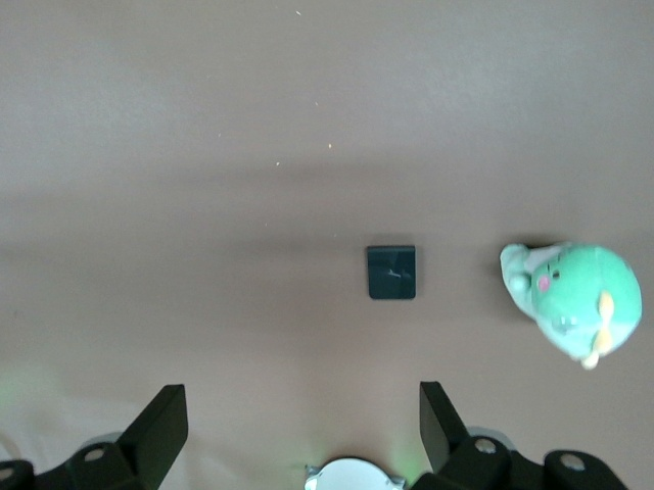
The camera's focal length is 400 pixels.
- depth from camera for point (147, 442)
[a] 0.061 metres
[b] 0.117 metres
[c] 0.225 metres
- b
- Distance of point (454, 421) from camera < 0.07 metres?
[a] No
[b] Yes
- a
- Answer this for the image: point (346, 138) closer to the camera than point (185, 237)?
[a] Yes
[b] No
- a
- please estimate depth for point (374, 469)
[a] 1.122 metres
[b] 0.458 metres
[c] 0.717 metres
[d] 0.293 metres
- c
- Is point (222, 406) more distant from the camera than 1.3 metres?
[a] No
[b] Yes
- a
